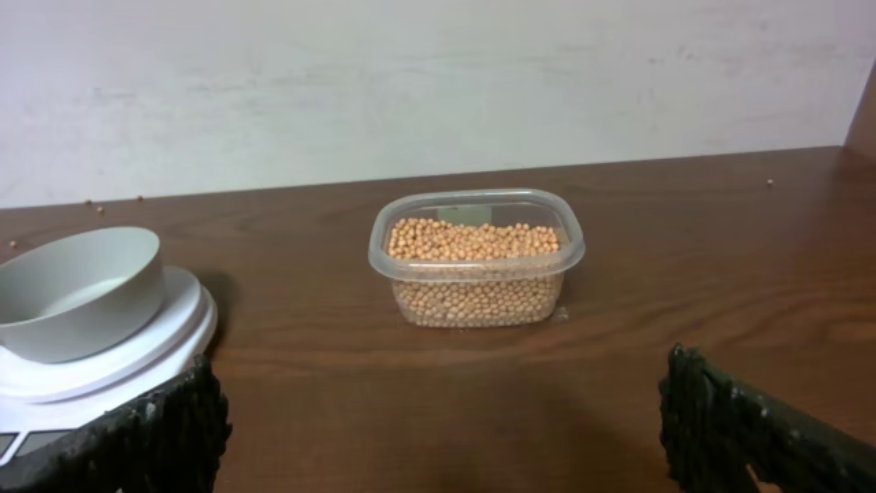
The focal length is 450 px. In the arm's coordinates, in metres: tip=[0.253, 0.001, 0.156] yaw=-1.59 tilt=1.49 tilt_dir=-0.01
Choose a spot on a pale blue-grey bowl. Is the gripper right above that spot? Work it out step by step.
Pale blue-grey bowl: at (80, 291)
Going straight down, the gripper lands: below the image
Gap right in the image ≈ -0.298 m
Gap up in the image ≈ 0.223 m
Image right, in the arm's axes = (cos(yaw), sin(yaw)) = (cos(-1.59), sin(-1.59)) = (-0.019, -1.000)
Image up, in the arm's axes = (-sin(yaw), cos(yaw)) = (1.000, -0.019)
Move = gap right × image right + gap up × image up = -0.298 × (-0.019, -1.000) + 0.223 × (1.000, -0.019) = (0.229, 0.294) m
New position = tip + move = (0.253, 0.001) + (0.229, 0.294) = (0.482, 0.295) m
Distance to move = √(0.229² + 0.294²) = 0.373 m
Lined up (within 0.02 m)? 0.373 ≥ 0.02, so no
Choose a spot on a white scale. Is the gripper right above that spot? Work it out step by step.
White scale: at (130, 358)
Going straight down, the gripper lands: below the image
Gap right in the image ≈ -0.220 m
Gap up in the image ≈ 0.158 m
Image right, in the arm's axes = (cos(yaw), sin(yaw)) = (cos(-1.59), sin(-1.59)) = (-0.019, -1.000)
Image up, in the arm's axes = (-sin(yaw), cos(yaw)) = (1.000, -0.019)
Move = gap right × image right + gap up × image up = -0.220 × (-0.019, -1.000) + 0.158 × (1.000, -0.019) = (0.162, 0.217) m
New position = tip + move = (0.253, 0.001) + (0.162, 0.217) = (0.415, 0.218) m
Distance to move = √(0.162² + 0.217²) = 0.271 m
Lined up (within 0.02 m)? 0.271 ≥ 0.02, so no
